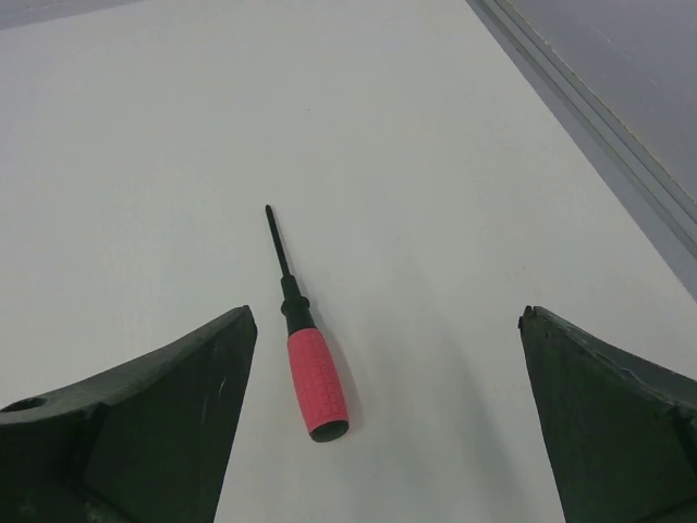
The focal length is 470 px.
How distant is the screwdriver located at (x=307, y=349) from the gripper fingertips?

About 0.098 m from the screwdriver located at (x=307, y=349).

